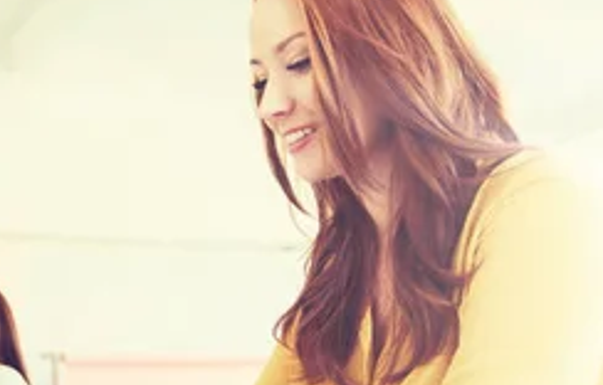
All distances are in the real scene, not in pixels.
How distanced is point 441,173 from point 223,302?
6.46 metres

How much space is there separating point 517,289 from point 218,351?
6.55 m

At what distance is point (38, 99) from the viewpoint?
473 centimetres

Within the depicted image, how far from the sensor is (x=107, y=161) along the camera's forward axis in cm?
556

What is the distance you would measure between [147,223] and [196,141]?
1.62 metres

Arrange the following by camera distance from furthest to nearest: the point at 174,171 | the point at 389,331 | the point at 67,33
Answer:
the point at 174,171
the point at 67,33
the point at 389,331

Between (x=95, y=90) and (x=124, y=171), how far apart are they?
1099 mm

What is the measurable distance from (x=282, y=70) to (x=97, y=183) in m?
4.76

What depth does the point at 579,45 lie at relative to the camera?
4.68m

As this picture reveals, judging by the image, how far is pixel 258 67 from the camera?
4.41 feet

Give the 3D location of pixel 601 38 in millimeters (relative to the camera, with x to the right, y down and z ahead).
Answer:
(1218, -633, 4623)

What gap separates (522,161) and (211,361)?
6.36 m

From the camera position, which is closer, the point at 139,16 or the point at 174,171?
the point at 139,16

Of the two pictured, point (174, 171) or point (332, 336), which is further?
point (174, 171)

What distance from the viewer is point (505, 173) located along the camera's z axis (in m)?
1.05

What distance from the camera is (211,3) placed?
4035 millimetres

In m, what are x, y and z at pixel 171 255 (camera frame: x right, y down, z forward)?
(-0.89, 0.43, 7.31)

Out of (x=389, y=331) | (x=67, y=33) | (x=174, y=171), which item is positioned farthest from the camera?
(x=174, y=171)

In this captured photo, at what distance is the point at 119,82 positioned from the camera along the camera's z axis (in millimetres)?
4674

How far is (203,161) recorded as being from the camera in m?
5.70

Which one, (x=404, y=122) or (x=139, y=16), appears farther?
(x=139, y=16)

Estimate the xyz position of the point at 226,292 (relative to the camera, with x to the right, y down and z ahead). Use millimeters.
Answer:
(-533, 704, 7509)

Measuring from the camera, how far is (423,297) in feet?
3.42
